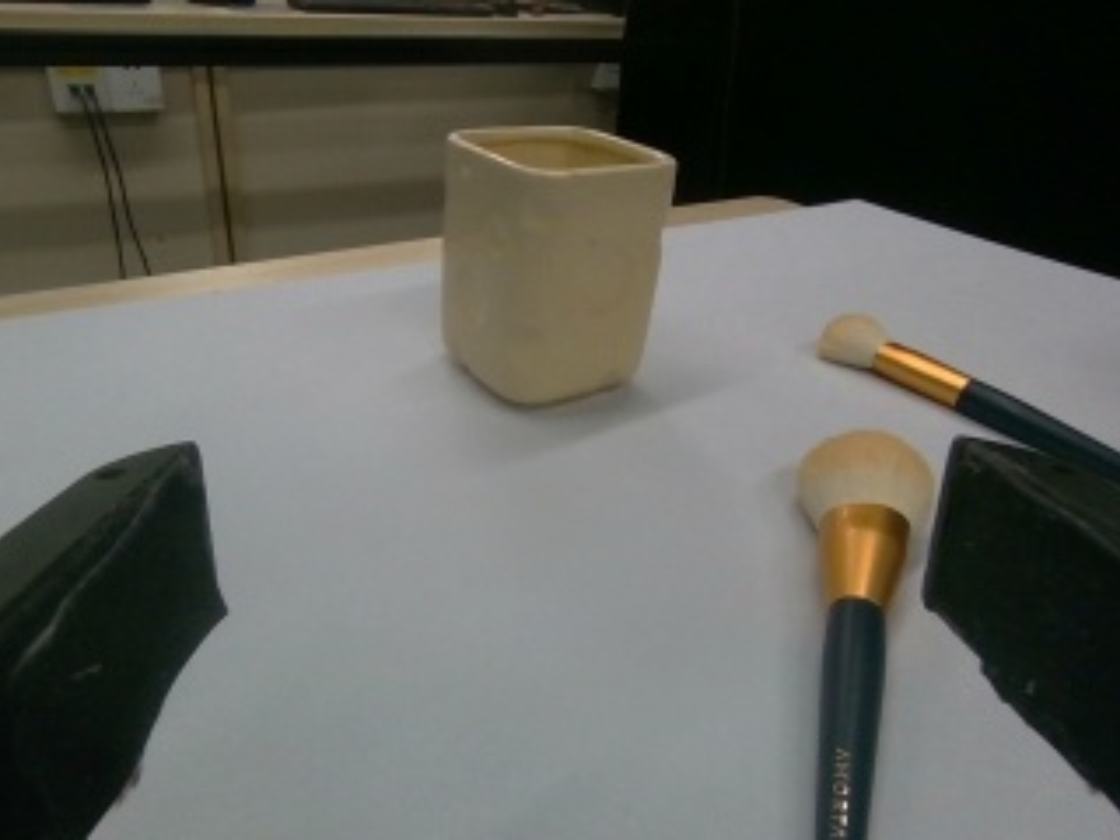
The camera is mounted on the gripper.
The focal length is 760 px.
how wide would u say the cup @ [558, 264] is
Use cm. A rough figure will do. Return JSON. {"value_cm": 10}
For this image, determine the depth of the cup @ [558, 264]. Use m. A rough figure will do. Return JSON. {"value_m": 0.31}
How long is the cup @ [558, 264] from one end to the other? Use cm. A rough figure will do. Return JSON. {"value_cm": 14}
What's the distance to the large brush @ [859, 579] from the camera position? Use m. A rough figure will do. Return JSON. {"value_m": 0.24}
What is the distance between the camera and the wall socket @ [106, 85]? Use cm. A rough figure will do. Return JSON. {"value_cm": 125}
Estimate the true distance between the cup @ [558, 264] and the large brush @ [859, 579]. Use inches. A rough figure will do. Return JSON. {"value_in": 6}
